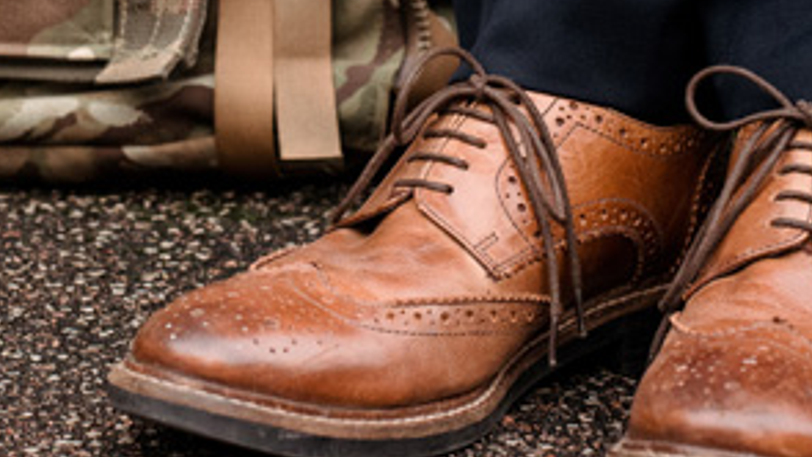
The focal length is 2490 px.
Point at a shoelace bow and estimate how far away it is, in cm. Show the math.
Location: (516, 144)
Opposite edges: (406, 81), (584, 334)
Apparent size = √((584 − 406)² + (334 − 81)²) = 309 px
True size ≈ 12.1 cm
Depth = focal length × true size ÷ apparent size = 2490 × 12.1 ÷ 309 = 97.5 cm
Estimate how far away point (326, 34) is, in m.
1.184
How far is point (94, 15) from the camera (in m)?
1.178
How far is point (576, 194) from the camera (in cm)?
97.1
